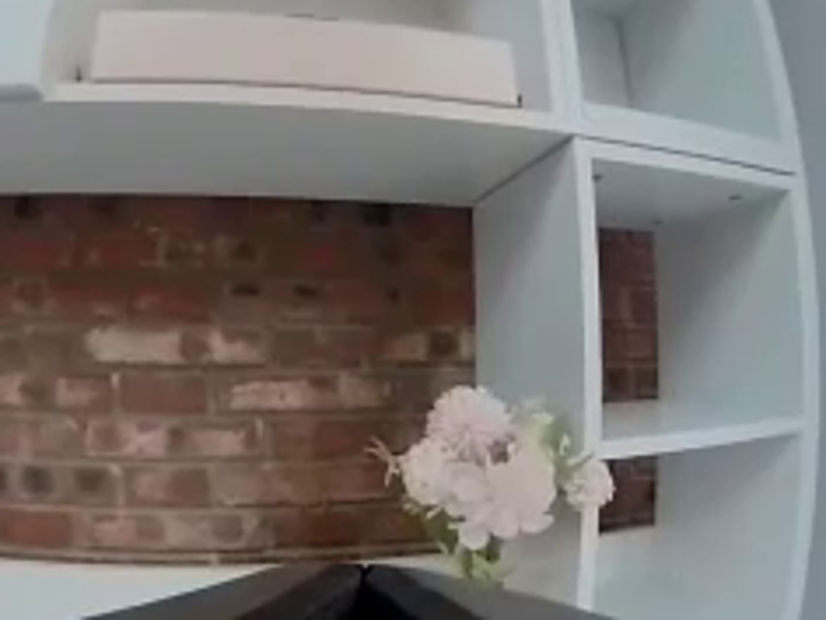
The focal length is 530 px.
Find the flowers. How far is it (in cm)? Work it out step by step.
Pixel: (498, 464)
Endpoints: (438, 400), (543, 532)
Span in the image = √((543 − 438)² + (532 − 400)²) = 169 px
Actual span ≈ 11.8 cm
Distance = focal length × actual span / span in the image = 530 × 11.8 / 169 = 37.0 cm
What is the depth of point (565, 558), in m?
0.382
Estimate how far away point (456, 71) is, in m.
0.383
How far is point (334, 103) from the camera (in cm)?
36.8
